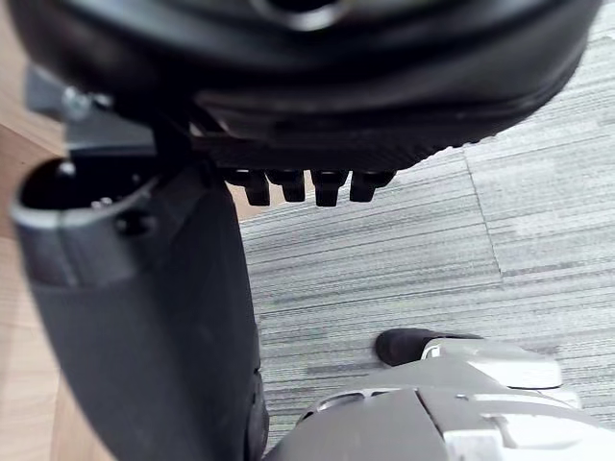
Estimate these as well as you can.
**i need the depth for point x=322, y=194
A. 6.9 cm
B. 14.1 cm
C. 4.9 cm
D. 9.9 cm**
B

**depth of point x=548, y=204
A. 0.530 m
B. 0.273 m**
A

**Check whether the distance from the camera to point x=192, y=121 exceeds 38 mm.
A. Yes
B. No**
A

